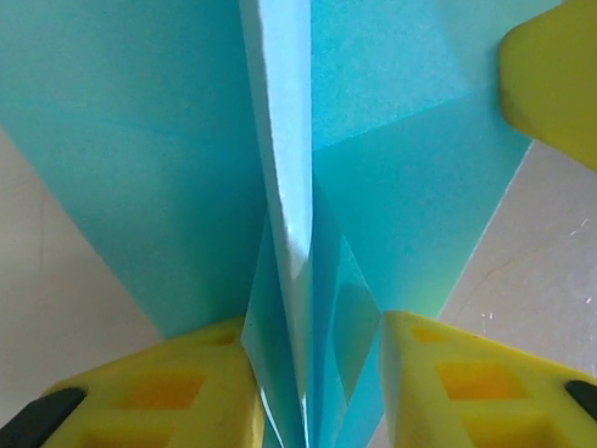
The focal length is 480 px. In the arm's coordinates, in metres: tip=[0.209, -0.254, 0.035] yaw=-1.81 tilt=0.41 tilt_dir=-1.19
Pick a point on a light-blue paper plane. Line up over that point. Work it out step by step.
Light-blue paper plane: pixel (238, 60)
Where the gripper would land: (324, 335)
Error right in the picture ≈ -0.011 m
Error up in the picture ≈ 0.054 m
Picture right, in the arm's axes = (cos(yaw), sin(yaw)) = (cos(-1.81), sin(-1.81)) = (-0.237, -0.972)
Picture up, in the arm's axes = (-sin(yaw), cos(yaw)) = (0.972, -0.237)
Move = error right × picture right + error up × picture up = -0.011 × (-0.237, -0.972) + 0.054 × (0.972, -0.237) = (0.055, -0.002) m
Target = tip + move = (0.209, -0.254) + (0.055, -0.002) = (0.264, -0.256) m
Distance to move = √(0.055² + (-0.002)²) = 0.055 m
Lined up before the move (within 0.02 m)? 0.055 ≥ 0.02, so no
